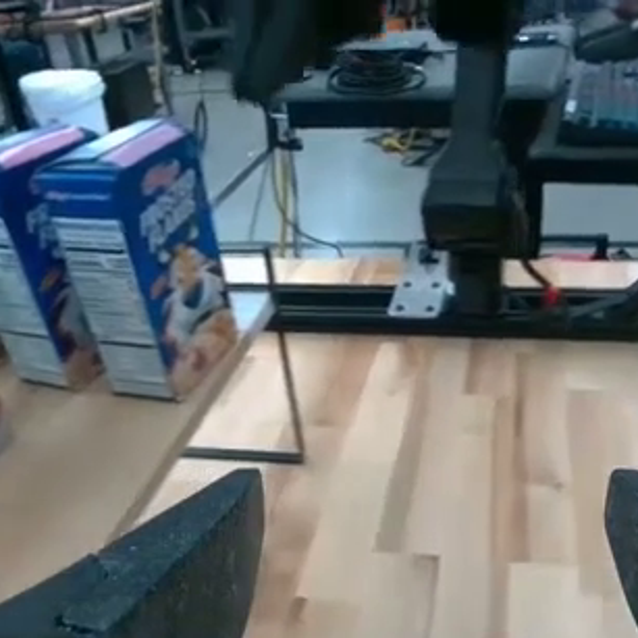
Set the gripper width for the blue cereal box near 127,196: how wide is it?
1) 7.6 cm
2) 3.8 cm
1)
How long is the blue cereal box near 127,196 in actual size?
1) 12.8 cm
2) 6.5 cm
1)
